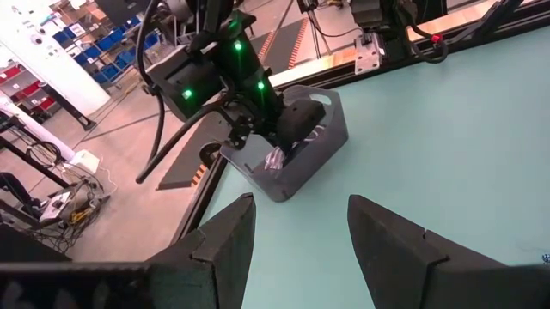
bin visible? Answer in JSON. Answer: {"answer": true}
